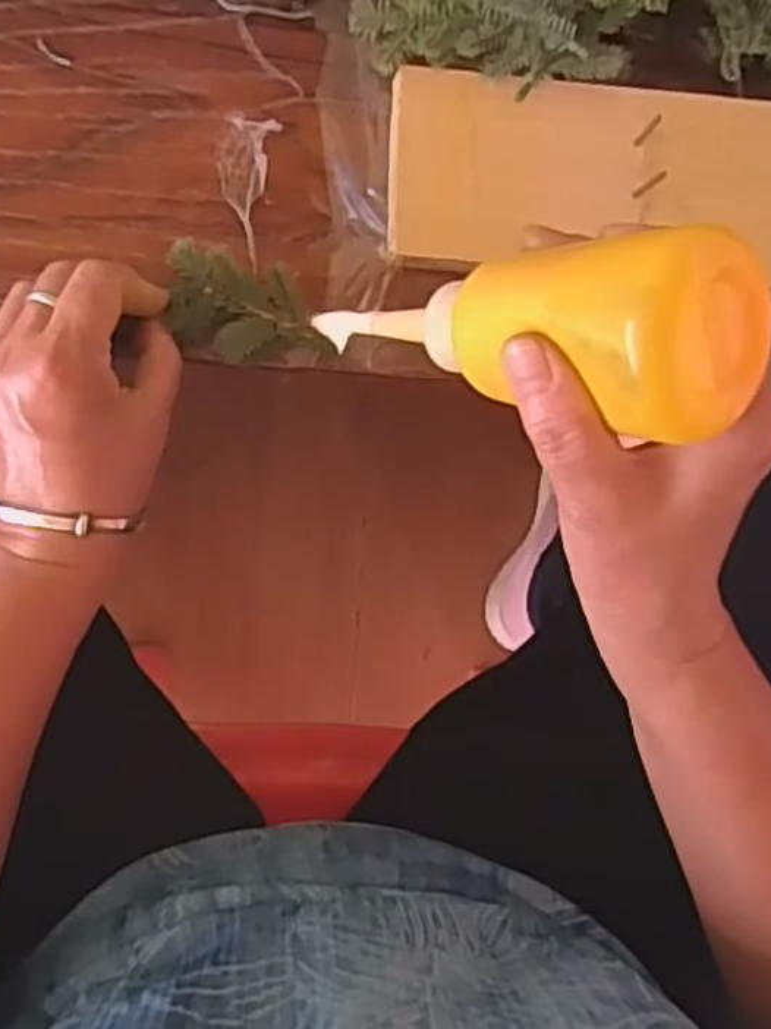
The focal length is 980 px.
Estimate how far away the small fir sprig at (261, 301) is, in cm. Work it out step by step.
Edge pixels: (165, 311), (335, 354)
Real span ≈ 7.4 cm
Span in pixels = √((335 − 165)² + (354 − 311)²) = 175 px
Distance from the camera = focal length × real span / span in pixels = 980 × 7.4 / 175 = 41.4 cm
